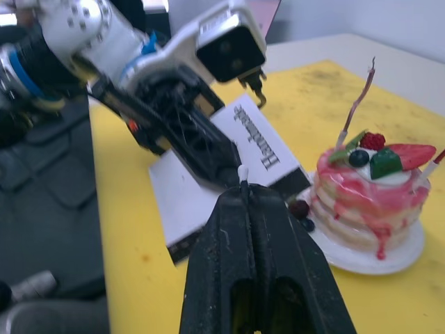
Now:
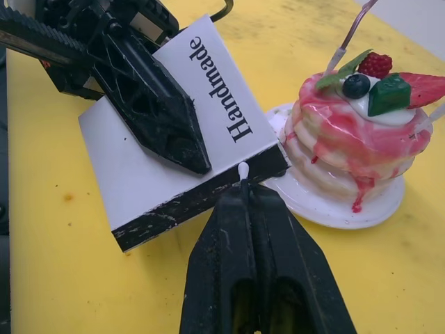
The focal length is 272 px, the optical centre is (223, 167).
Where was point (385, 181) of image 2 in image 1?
[399, 231]
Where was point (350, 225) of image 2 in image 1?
[377, 271]
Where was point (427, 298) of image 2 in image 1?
out of view
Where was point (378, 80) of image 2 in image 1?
[375, 152]
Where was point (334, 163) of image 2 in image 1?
[352, 218]
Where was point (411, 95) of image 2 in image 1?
[402, 162]
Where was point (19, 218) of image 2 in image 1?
[112, 274]
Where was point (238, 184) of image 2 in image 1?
on the gripper
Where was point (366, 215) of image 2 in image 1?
[390, 261]
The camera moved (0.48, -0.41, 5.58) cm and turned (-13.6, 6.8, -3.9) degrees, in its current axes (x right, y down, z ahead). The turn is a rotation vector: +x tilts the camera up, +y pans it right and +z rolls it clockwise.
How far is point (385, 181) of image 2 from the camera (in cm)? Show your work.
In image 1: (399, 231)
Lens distortion: small
Corrected for the turn = (399, 231) rotated by (13.6, -6.8, 3.9) degrees = (350, 173)
Disparity in x = 350 - 385 = -35 px
Pixels from centre = 350 - 223 = 127 px
Depth = (focal length · move right - pixels from centre · move ahead) / disparity = (272 · 0.48 - 127 · 5.58) / (-35) = (130.56 - 708.66) / (-35) = -578.1 / (-35) = 16.5 cm
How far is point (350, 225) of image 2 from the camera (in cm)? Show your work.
In image 1: (377, 271)
Lens distortion: small
Corrected for the turn = (377, 271) rotated by (13.6, -6.8, 3.9) degrees = (325, 206)
Disparity in x = 325 - 350 = -25 px
Pixels from centre = 325 - 223 = 102 px
Depth = (focal length · move right - pixels from centre · move ahead) / disparity = (272 · 0.48 - 102 · 5.58) / (-25) = (130.56 - 569.16) / (-25) = -438.6 / (-25) = 17.5 cm
